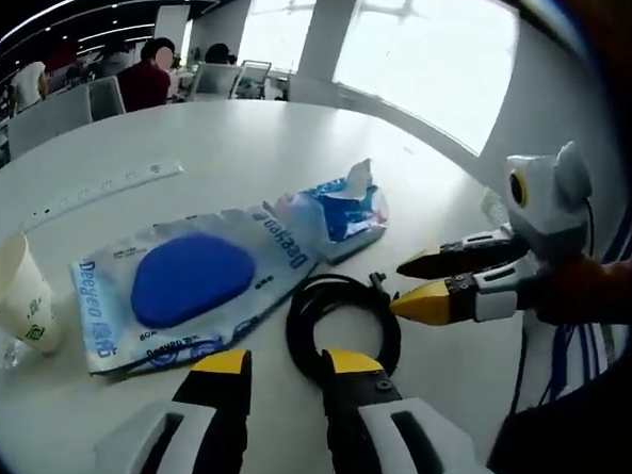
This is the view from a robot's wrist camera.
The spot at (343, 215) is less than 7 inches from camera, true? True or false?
False
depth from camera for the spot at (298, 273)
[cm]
Maybe 21.3 centimeters.
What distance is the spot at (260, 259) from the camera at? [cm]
I'd say 21.0 centimeters.
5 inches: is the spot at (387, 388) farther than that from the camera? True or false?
False
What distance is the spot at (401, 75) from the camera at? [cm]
Around 183.4 centimeters.
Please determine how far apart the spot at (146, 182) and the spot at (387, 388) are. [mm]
roughly 371 millimeters
